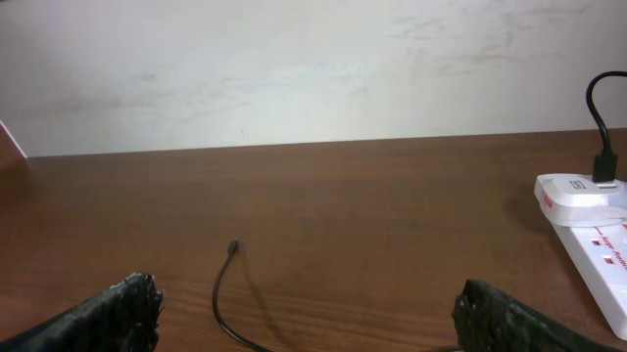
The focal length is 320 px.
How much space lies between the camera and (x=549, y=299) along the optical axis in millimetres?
267

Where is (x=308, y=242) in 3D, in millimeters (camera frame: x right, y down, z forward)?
(-3, 83, 385)

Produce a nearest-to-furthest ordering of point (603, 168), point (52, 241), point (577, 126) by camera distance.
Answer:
point (603, 168) < point (52, 241) < point (577, 126)

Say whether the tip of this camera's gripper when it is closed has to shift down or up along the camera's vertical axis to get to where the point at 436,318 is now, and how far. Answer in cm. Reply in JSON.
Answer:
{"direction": "down", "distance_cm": 8.8}

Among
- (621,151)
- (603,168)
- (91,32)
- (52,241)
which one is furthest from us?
(91,32)

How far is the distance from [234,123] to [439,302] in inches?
21.69

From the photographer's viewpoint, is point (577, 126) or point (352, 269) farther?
point (577, 126)

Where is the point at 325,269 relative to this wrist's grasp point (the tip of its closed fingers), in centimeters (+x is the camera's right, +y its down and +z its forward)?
(1.6, 6.7, 24.6)

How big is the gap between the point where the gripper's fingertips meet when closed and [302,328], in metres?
0.214

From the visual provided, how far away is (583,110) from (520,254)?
0.365m

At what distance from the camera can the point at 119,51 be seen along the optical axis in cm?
68.2

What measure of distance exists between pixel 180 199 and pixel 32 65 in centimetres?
58.6

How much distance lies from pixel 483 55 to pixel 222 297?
0.530 m

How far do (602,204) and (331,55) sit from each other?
0.443 m

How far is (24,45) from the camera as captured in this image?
28.97 inches

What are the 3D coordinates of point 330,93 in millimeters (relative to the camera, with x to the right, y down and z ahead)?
(39, -157, 612)

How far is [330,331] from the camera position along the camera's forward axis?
0.275 m

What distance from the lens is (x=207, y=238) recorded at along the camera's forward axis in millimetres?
429

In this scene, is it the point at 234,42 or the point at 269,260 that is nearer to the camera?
the point at 269,260

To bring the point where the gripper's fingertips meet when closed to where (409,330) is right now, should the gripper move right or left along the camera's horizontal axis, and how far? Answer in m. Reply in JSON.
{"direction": "right", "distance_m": 0.083}

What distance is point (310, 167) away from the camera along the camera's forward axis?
1.860 feet

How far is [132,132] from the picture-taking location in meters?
0.783

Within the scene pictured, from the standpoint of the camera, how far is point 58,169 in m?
0.785

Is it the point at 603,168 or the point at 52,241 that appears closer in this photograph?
the point at 603,168

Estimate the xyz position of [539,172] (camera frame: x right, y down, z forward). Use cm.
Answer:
(31.6, -0.3, 43.5)

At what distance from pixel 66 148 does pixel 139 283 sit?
39.75 inches

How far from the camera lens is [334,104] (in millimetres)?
619
